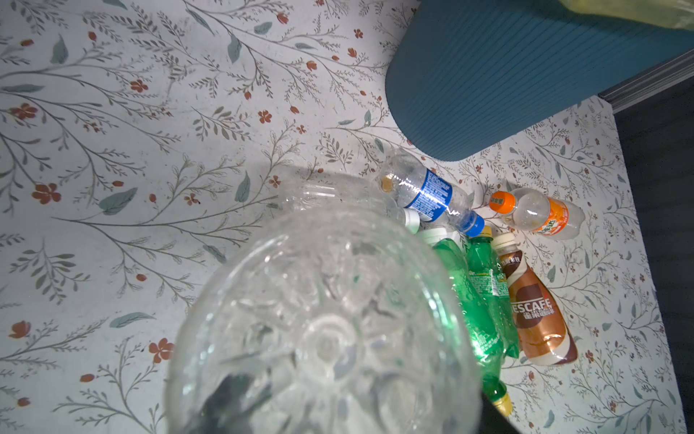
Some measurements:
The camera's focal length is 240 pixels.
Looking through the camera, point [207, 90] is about 28.2 cm away.
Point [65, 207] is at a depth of 21.6 cm.
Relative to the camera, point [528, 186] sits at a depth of 45.0 cm.
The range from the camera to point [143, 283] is 22.3 cm.
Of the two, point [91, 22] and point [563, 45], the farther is point [91, 22].
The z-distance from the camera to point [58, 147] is 22.4 cm.
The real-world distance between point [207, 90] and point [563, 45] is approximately 34.7 cm.
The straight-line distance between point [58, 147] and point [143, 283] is 14.1 cm.
